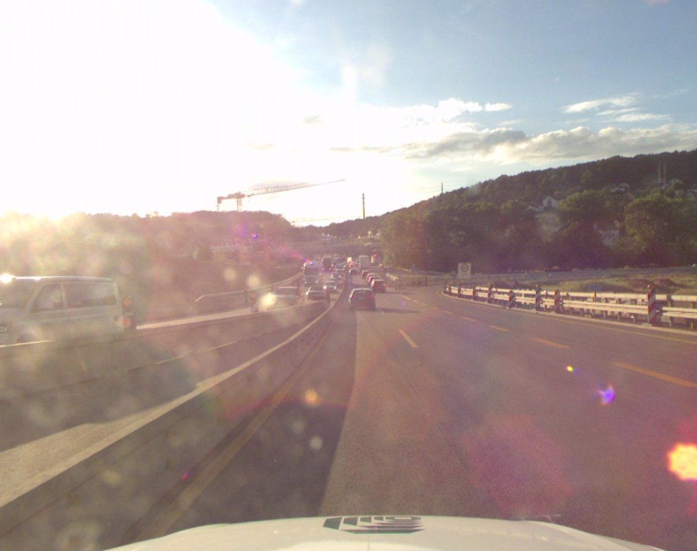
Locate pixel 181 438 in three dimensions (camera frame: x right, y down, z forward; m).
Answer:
(-1.44, 1.39, 5.17)

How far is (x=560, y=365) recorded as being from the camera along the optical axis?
11.5 meters

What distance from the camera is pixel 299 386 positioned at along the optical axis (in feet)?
31.9

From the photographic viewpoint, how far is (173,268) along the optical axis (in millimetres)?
63304

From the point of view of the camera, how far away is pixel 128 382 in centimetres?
1062

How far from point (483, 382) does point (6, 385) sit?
7304 mm

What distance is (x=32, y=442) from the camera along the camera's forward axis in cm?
638

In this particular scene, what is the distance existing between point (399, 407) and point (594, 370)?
15.8ft

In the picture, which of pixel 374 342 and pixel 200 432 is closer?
pixel 200 432

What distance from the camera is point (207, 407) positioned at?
5.86m

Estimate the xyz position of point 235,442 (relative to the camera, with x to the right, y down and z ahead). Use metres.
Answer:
(-1.15, 1.70, 6.15)

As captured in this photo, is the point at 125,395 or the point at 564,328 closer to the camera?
the point at 125,395

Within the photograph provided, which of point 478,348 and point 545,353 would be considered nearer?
point 545,353

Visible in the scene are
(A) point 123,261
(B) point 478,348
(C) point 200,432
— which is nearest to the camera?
(C) point 200,432

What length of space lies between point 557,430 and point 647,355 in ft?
25.1

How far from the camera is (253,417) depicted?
7353mm

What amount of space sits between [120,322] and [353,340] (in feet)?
21.7

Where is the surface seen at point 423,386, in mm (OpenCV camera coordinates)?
(1212, 1757, 9467)

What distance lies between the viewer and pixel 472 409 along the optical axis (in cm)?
755

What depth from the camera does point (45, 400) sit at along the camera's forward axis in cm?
900

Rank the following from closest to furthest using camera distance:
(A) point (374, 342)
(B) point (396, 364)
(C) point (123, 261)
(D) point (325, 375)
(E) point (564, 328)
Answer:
(D) point (325, 375) < (B) point (396, 364) < (A) point (374, 342) < (E) point (564, 328) < (C) point (123, 261)

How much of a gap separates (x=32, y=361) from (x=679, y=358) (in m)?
12.1

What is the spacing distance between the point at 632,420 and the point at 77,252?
141ft
